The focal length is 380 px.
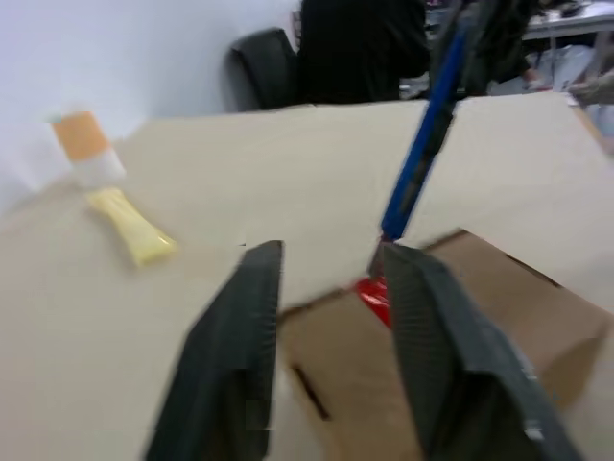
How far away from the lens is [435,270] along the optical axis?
0.075 m

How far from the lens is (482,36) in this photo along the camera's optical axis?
151 mm

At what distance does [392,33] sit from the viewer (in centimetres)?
95.5

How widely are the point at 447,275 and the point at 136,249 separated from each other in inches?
16.33

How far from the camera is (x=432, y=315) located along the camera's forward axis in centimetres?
6.6

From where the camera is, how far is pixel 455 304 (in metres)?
0.066

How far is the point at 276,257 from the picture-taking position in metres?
0.085

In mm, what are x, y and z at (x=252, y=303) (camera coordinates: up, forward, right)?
(-13, 68, -10)

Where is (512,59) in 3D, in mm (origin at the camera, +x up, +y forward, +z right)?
(72, 155, 85)

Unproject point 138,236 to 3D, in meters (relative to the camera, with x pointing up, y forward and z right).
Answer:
(-0.006, 0.446, -0.198)

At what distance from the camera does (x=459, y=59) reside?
159mm

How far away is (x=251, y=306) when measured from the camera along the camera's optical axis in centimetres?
6.7

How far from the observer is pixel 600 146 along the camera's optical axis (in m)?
0.510
